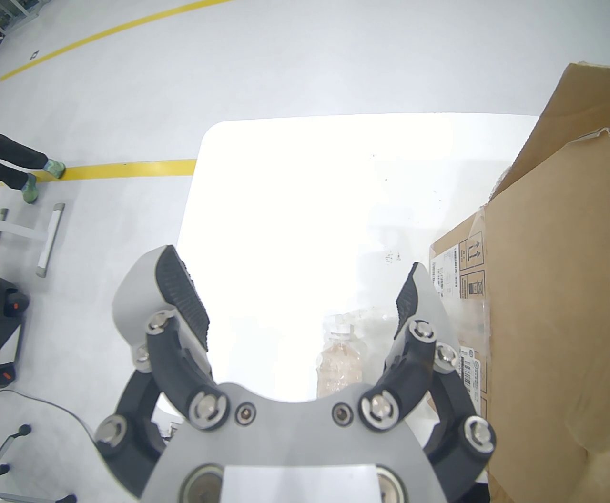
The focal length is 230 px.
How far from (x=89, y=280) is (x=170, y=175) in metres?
0.752

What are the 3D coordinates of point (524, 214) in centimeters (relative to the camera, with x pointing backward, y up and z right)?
(-15.7, 2.9, 16.6)

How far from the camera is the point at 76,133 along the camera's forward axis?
5.033 feet

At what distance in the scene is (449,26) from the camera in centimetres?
120.4

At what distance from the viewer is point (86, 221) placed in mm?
1329

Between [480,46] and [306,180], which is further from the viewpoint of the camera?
[480,46]

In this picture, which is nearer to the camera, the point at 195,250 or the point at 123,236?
the point at 195,250

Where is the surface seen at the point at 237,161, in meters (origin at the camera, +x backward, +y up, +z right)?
(-0.476, 0.194, -0.128)

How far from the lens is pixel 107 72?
1.649 metres

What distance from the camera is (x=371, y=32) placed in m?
1.281

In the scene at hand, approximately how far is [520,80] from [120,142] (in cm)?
235.5

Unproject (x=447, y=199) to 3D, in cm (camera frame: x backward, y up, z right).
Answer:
(-38.5, 9.5, 25.7)

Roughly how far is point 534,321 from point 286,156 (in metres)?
0.440

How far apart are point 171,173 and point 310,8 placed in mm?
1439

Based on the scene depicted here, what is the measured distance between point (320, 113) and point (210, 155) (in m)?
0.947

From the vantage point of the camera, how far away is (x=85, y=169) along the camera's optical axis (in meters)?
1.426

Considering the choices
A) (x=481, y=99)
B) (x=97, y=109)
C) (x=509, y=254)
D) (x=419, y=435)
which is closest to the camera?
(x=509, y=254)

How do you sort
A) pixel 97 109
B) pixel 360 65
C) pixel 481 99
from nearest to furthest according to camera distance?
pixel 481 99
pixel 360 65
pixel 97 109

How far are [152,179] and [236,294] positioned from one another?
1.268 m

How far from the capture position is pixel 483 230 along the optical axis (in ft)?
0.693

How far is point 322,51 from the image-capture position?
130.6 cm

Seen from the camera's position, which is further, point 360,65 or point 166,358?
point 360,65

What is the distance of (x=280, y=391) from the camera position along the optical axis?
359mm
